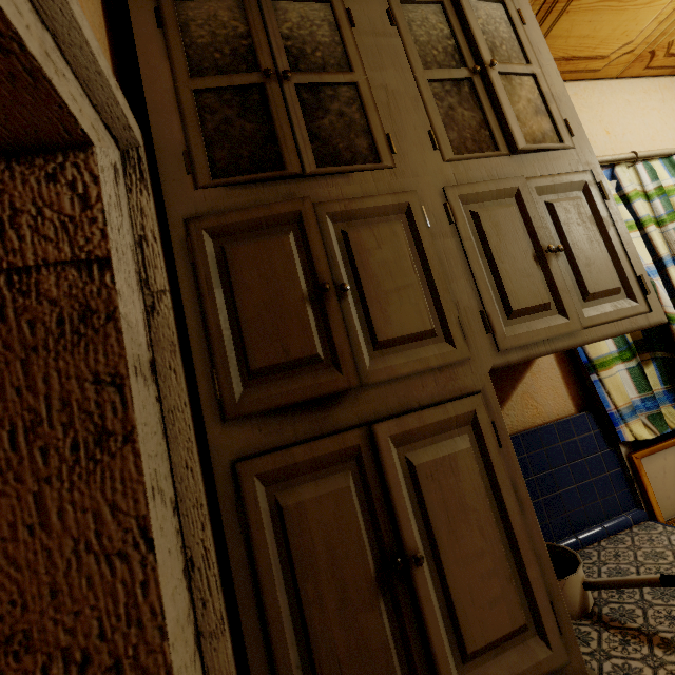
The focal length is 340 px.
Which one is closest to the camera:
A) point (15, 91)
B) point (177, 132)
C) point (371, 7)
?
point (15, 91)

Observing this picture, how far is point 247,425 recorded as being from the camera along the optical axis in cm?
72

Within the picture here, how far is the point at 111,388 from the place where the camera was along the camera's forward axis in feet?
1.75

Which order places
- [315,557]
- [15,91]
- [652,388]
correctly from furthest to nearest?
[652,388], [315,557], [15,91]

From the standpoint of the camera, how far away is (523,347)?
0.88 meters

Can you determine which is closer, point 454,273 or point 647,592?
point 454,273

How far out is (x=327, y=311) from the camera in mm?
771

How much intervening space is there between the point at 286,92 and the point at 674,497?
205cm

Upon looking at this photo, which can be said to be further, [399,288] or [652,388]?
[652,388]

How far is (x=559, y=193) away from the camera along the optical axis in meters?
1.04

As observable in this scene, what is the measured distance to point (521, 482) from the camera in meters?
0.80

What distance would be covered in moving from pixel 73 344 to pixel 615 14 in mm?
2460

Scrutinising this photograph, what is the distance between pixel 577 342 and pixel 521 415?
57 cm

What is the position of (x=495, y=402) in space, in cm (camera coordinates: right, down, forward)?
(39, 16, 83)

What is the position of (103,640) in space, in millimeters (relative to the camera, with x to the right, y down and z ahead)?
(-322, 417, 465)

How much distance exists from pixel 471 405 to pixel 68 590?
80 centimetres

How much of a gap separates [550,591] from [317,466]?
23.5 inches

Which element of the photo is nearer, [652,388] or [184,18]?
[184,18]

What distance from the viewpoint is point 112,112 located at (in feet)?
2.26

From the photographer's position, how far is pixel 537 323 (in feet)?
2.96

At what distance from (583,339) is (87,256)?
3.80ft

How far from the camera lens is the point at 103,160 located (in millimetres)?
642

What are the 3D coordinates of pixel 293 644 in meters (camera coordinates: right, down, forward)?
(-0.08, 0.59, 0.65)
